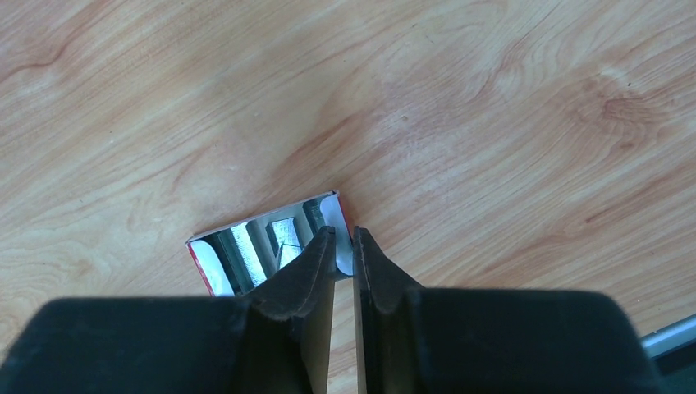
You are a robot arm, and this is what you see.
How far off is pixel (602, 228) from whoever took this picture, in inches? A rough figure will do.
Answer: 6 in.
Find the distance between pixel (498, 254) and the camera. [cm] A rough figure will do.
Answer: It's roughly 16 cm from the lens.
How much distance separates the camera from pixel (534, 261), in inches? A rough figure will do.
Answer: Its depth is about 6 in.
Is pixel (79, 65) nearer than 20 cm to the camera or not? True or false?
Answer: True
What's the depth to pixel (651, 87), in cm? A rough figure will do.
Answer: Somewhere near 14 cm.
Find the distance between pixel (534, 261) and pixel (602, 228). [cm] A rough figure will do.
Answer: Roughly 3 cm.
